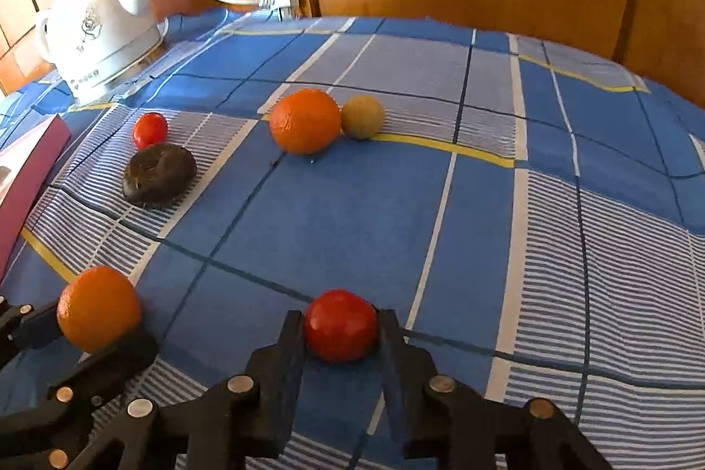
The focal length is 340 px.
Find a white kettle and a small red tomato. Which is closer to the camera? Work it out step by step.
White kettle: at (97, 29), depth ~ 25.3 cm
Small red tomato: at (339, 321), depth ~ 10.7 cm
Compare the depths: 10.7 < 25.3
Closer: small red tomato
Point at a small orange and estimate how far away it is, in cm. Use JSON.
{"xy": [97, 307], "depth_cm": 10.8}
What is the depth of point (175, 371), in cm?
11.8
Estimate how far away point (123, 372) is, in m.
0.10
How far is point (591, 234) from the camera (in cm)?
13.6
